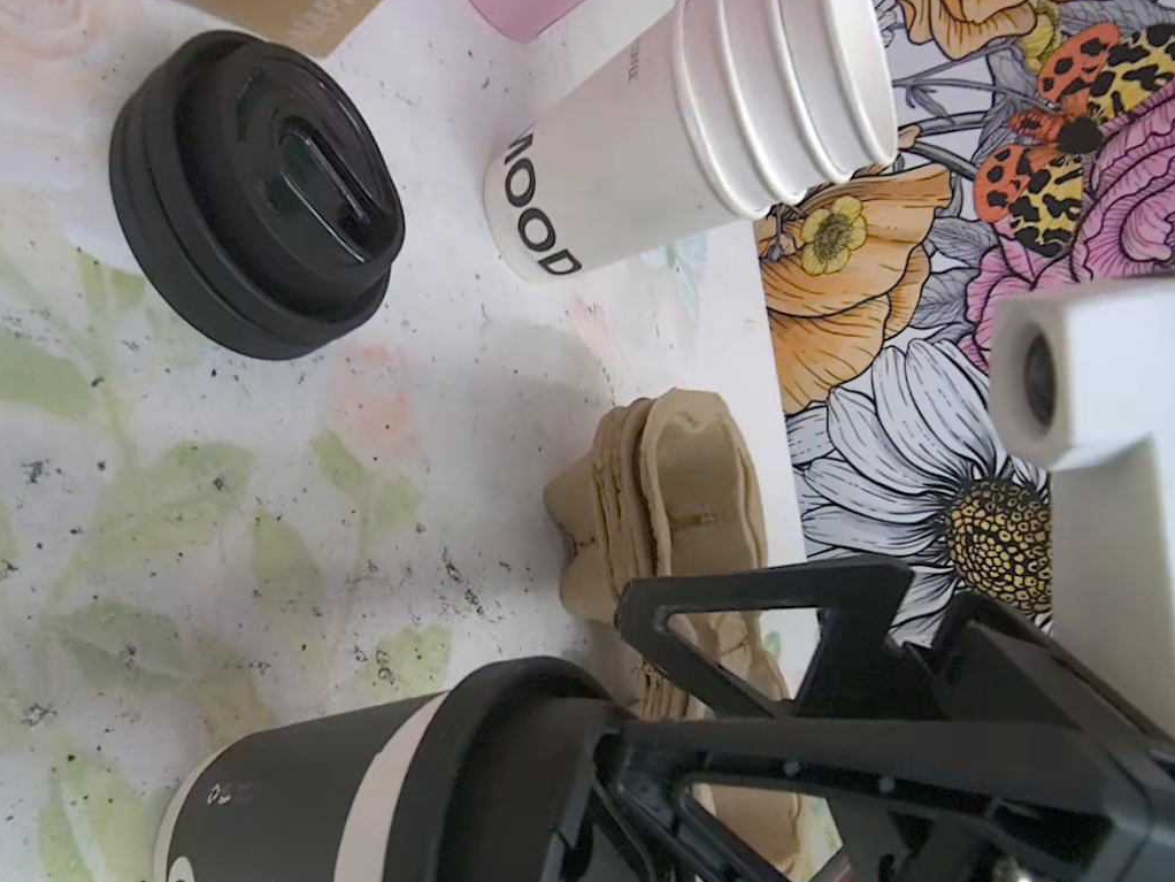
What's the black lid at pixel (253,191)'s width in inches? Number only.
3.4
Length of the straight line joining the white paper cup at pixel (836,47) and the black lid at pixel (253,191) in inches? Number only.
7.8
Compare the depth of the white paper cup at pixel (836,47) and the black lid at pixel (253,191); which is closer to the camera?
black lid
